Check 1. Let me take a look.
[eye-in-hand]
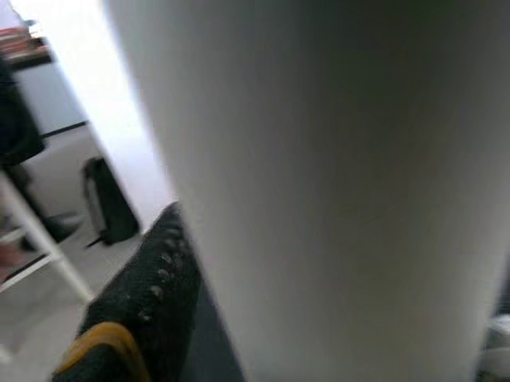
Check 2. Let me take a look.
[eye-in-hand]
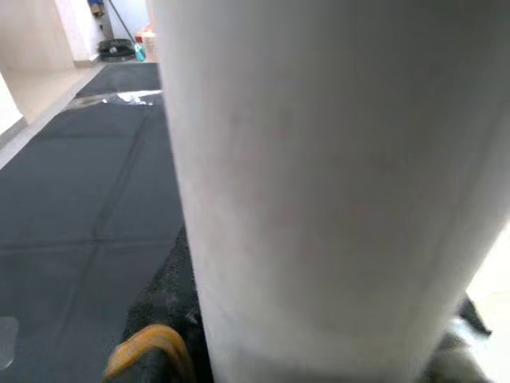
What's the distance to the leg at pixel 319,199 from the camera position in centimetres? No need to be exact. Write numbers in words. Five centimetres
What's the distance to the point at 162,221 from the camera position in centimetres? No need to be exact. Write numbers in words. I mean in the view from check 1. Eight centimetres
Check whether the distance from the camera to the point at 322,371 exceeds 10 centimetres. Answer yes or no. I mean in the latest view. No
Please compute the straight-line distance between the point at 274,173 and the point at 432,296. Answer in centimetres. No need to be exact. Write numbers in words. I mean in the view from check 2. Four centimetres
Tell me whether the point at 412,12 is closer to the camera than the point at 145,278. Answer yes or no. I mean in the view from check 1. Yes
